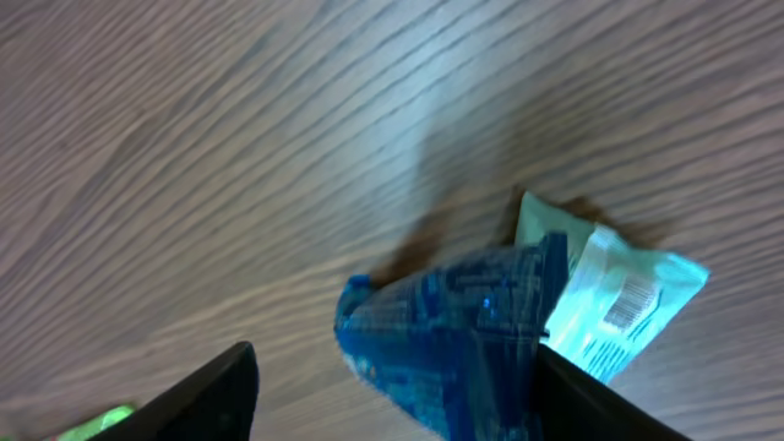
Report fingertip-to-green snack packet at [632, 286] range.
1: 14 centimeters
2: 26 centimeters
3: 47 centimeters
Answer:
1
